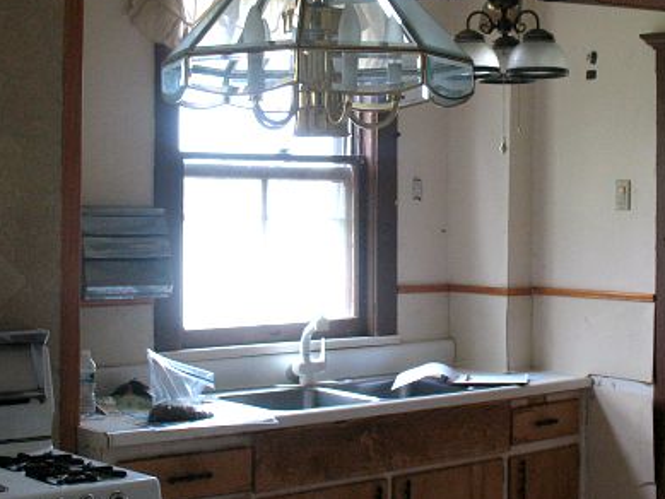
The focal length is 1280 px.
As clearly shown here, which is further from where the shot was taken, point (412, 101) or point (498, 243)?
point (498, 243)

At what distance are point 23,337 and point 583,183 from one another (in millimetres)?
2324

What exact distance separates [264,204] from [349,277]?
20.0 inches

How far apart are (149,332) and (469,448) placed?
1159mm

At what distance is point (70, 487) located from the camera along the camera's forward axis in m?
3.10

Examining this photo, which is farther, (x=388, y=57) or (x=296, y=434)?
(x=296, y=434)

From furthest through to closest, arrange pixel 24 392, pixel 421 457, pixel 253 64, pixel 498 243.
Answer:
pixel 498 243, pixel 421 457, pixel 24 392, pixel 253 64

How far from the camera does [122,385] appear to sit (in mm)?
4217

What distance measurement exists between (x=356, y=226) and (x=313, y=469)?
126 cm

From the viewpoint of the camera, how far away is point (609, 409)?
4.74 metres

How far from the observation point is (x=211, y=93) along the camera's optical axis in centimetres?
202

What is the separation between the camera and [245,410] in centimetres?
403

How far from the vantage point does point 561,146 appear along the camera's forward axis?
500 centimetres

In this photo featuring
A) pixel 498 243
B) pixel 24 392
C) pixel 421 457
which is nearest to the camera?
pixel 24 392

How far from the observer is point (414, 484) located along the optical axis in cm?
427

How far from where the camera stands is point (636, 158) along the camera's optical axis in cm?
472

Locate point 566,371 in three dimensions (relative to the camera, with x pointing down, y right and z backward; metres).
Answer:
(0.48, 0.91, -4.97)

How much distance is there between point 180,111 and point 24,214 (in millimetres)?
941

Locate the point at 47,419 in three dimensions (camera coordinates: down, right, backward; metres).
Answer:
(0.47, -0.78, -3.59)

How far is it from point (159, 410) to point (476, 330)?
1.70 m

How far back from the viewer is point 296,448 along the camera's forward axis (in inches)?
157

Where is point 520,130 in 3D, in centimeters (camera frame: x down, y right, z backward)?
(-48, 75, -509)

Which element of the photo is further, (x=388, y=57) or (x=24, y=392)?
(x=24, y=392)
